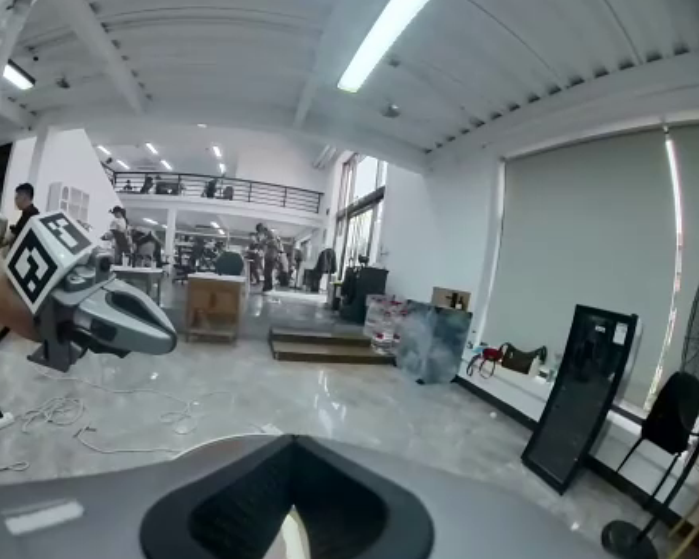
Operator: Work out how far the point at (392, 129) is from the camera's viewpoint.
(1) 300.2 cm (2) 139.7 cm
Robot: 1
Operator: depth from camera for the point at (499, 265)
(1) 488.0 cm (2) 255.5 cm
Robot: 2
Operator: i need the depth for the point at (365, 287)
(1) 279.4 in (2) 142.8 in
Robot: 2
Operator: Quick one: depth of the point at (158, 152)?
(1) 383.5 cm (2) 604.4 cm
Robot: 2
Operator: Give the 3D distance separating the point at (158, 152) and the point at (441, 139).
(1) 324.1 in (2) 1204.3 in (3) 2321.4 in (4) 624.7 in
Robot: 1
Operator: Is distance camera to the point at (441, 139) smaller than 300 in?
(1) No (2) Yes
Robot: 2
